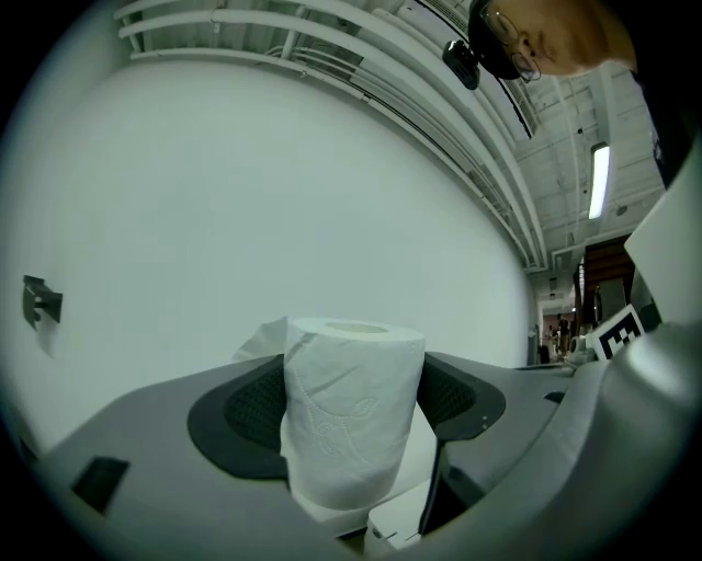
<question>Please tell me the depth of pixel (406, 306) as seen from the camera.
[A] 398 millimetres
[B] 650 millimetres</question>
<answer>B</answer>
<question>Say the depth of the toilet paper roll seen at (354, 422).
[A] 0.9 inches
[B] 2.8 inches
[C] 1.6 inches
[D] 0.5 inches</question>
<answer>B</answer>
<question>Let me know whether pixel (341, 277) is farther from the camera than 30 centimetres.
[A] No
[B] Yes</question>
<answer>B</answer>
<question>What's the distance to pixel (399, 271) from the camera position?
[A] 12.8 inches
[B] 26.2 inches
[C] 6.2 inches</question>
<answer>B</answer>
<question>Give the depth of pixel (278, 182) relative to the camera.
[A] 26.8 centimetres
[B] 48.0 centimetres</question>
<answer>B</answer>
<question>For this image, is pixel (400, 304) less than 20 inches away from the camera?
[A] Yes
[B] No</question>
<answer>B</answer>
